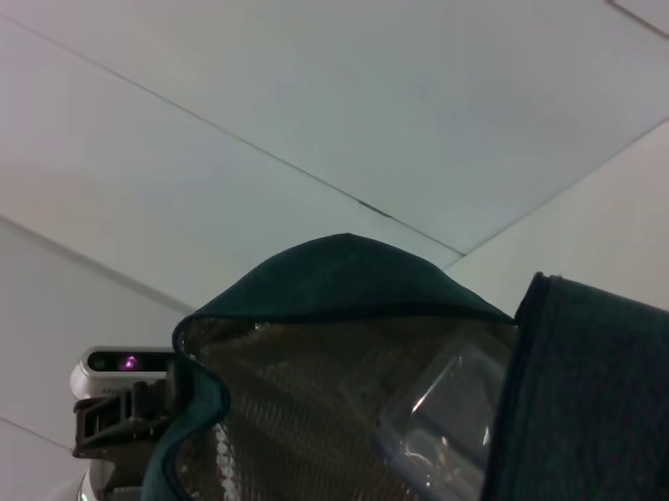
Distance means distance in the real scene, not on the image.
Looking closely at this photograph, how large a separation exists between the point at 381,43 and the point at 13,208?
3.431 feet

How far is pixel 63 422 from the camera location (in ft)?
4.355

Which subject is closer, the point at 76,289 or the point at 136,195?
the point at 136,195

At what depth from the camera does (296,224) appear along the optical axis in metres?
0.822

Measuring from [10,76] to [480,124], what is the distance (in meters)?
0.577

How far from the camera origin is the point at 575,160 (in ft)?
1.779

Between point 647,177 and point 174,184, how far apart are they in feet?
1.953

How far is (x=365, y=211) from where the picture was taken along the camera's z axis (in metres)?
0.726

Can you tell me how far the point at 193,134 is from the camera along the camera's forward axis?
722mm

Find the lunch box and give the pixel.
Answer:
[445, 411]

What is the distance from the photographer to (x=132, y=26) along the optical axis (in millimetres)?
593

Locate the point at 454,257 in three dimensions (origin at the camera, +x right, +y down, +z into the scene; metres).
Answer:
(0.134, 0.005, 0.753)

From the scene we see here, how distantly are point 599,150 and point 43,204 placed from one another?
1.001 meters

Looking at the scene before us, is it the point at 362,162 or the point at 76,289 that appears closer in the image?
the point at 362,162

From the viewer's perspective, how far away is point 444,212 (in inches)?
26.46

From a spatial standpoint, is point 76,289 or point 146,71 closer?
point 146,71

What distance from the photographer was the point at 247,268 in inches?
41.07

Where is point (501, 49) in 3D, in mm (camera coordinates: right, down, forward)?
(117, -149, 468)
